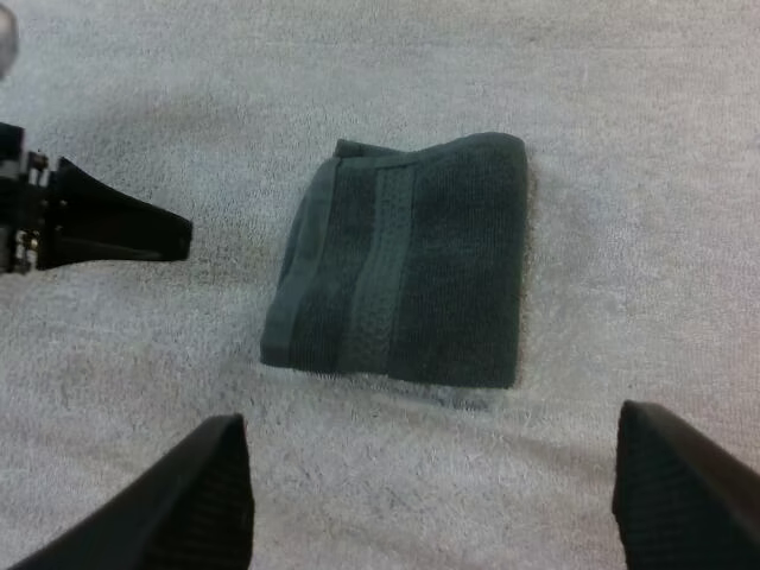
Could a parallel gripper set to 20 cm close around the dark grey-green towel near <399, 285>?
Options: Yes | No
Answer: Yes
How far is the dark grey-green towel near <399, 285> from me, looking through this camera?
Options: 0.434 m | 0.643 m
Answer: 0.434 m
